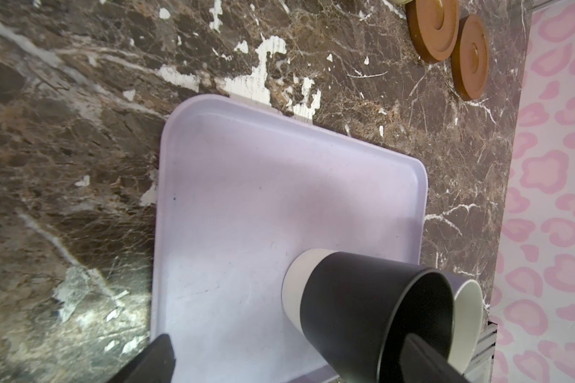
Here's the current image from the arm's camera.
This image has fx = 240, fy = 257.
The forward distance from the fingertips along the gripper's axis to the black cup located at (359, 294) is 1.8 inches.
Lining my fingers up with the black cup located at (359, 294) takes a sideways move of 1.8 inches right.
